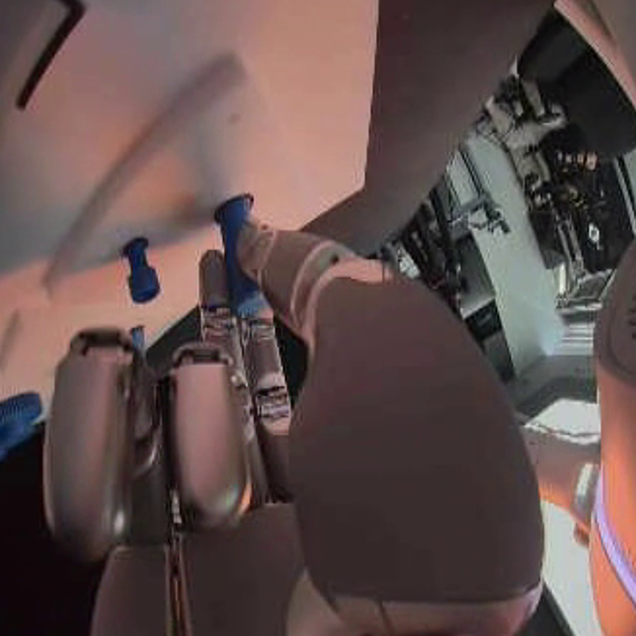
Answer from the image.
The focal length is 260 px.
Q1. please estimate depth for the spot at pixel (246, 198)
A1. 4.8 inches

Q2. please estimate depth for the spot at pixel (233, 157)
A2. 3.8 inches

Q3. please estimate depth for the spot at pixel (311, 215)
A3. 8.4 inches

